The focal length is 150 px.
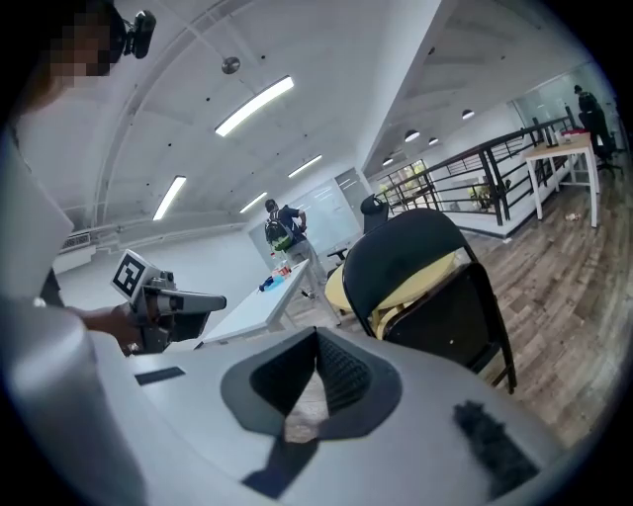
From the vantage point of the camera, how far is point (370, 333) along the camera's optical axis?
1.226 feet

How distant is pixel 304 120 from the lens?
127.91 inches

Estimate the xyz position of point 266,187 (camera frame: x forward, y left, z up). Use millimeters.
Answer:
(5409, 2156, 2704)

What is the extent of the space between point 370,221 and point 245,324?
4.574 ft

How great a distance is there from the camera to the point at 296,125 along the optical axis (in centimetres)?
332.2

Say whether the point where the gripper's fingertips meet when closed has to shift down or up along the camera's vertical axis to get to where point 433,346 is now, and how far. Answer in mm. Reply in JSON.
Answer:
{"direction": "down", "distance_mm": 225}

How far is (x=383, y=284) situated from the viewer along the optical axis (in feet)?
1.325

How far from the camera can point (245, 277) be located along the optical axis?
195.52 inches

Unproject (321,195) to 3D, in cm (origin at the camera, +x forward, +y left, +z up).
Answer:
(541.6, -4.5, 228.7)

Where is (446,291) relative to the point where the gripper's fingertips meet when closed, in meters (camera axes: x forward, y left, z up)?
(0.236, -0.365, -0.050)

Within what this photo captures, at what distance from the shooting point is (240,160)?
3.498 m

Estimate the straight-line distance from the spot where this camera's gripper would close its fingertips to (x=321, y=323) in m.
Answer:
1.717

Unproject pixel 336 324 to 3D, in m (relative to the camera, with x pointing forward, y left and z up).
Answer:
(1.489, -0.170, -0.741)

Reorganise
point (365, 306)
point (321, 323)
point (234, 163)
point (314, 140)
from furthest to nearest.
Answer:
point (314, 140) → point (234, 163) → point (321, 323) → point (365, 306)

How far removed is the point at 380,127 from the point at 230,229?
5.898 m

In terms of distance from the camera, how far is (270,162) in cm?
448.7

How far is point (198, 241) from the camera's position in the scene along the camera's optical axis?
152.74 inches

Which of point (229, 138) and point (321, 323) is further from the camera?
point (229, 138)

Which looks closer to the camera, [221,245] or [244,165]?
[244,165]

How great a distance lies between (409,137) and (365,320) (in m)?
5.824

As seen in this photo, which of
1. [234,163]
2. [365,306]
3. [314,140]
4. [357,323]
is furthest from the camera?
[314,140]

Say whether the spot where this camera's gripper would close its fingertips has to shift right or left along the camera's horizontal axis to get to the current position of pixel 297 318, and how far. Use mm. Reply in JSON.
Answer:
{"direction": "left", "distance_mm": 332}

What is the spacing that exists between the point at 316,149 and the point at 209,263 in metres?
5.314

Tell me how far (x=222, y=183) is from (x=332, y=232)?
420.8 cm

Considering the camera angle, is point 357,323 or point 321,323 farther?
point 321,323

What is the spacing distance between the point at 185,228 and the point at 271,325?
15.390 ft

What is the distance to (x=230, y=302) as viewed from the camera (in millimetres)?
3974
